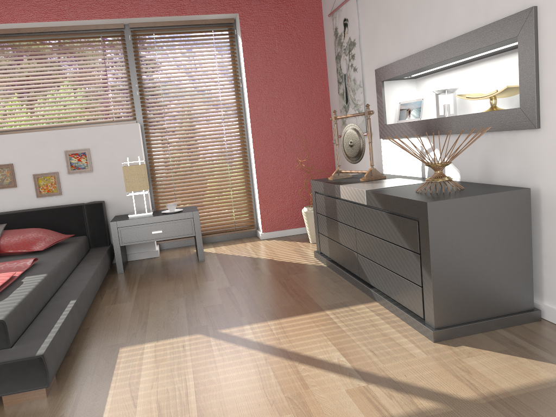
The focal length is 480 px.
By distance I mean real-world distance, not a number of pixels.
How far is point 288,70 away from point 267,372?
3.24 m

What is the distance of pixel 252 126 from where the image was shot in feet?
14.8

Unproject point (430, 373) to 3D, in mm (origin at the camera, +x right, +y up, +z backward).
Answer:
(576, -621, -1814)

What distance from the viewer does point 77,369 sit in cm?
216

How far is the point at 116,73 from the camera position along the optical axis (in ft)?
14.3

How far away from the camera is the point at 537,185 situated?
2.15 meters

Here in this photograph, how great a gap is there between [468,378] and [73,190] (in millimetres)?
3506

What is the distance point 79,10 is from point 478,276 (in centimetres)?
379

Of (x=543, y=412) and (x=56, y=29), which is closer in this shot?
(x=543, y=412)

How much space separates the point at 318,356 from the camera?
80.6 inches

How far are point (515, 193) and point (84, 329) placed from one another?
2294 mm

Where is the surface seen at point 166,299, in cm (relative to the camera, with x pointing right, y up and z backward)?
(-71, -58, -306)

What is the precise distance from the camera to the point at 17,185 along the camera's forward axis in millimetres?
4036

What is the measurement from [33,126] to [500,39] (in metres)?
3.79

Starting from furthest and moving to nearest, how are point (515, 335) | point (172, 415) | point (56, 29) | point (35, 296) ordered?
point (56, 29)
point (35, 296)
point (515, 335)
point (172, 415)

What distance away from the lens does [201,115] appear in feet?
15.0

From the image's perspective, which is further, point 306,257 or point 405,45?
point 306,257

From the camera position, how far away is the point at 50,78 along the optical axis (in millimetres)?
4307

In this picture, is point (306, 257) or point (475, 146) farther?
point (306, 257)

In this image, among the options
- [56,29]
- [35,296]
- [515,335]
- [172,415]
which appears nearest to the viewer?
[172,415]

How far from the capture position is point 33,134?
4019 millimetres

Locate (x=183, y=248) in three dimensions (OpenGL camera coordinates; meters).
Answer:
(-0.90, -0.39, -4.59)

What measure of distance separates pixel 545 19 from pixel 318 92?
274cm
